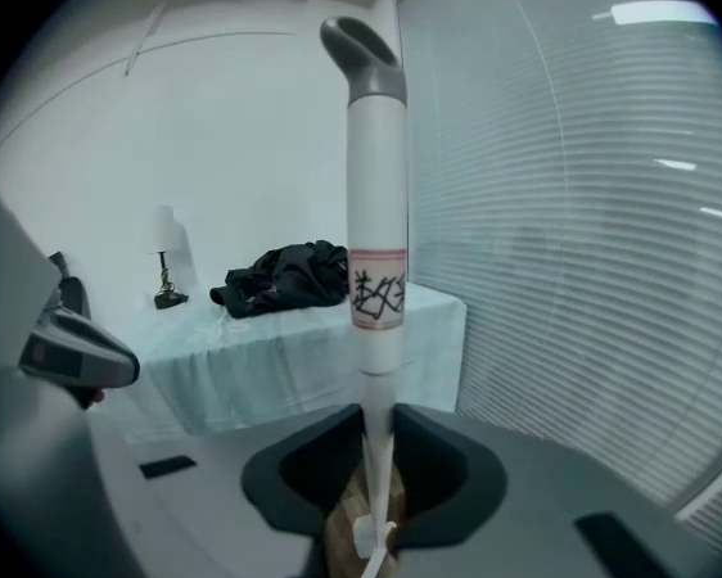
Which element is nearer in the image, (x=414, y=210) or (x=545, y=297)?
(x=545, y=297)

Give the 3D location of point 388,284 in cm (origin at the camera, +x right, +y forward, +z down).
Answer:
(1.1, 7.4, -0.2)

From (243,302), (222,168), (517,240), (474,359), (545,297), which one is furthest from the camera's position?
(222,168)

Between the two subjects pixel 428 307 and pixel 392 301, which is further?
pixel 428 307

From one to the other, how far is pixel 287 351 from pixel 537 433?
658 millimetres

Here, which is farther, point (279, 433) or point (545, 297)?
point (545, 297)

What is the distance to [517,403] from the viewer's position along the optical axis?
14.79 inches

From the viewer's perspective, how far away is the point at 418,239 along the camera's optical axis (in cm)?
70.8

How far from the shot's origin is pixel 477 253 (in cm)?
48.1

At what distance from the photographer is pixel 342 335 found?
1.276 feet

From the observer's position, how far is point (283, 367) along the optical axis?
1.148 feet

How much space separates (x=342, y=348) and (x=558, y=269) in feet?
1.612

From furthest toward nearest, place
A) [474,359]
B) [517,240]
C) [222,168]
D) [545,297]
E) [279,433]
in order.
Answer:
[222,168], [474,359], [517,240], [545,297], [279,433]

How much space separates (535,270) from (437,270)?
1.056ft

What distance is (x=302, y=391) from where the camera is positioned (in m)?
0.372

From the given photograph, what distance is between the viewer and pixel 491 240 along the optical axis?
436 mm

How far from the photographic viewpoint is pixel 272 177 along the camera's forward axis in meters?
0.767

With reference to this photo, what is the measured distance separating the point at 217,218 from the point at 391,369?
3.115 ft

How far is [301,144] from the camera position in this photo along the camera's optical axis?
2.550 ft

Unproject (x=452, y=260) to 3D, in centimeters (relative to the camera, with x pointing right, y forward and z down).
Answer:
(28.5, 56.6, -9.5)

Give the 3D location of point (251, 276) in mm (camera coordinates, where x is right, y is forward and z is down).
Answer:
(-379, 634, -46)

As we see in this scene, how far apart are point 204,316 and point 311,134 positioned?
0.872 meters

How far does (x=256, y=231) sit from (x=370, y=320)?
0.877 m
